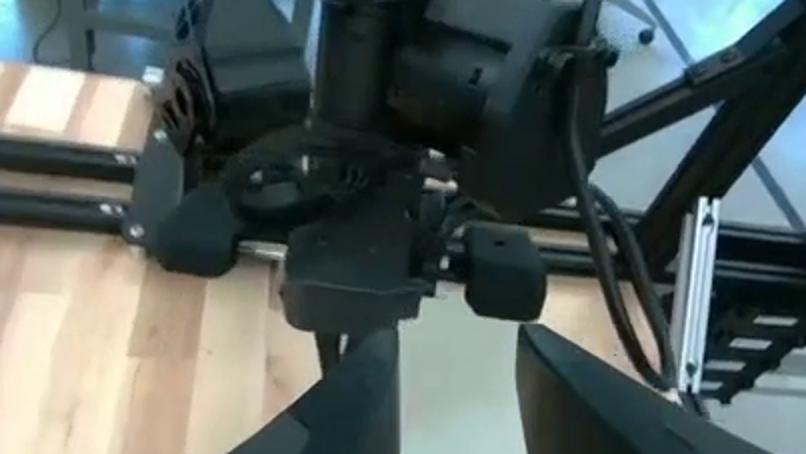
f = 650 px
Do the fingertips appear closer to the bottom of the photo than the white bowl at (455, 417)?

no

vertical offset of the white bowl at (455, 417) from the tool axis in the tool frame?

195 mm down

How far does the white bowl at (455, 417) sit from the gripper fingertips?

327 mm

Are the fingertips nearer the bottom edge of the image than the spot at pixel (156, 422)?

no

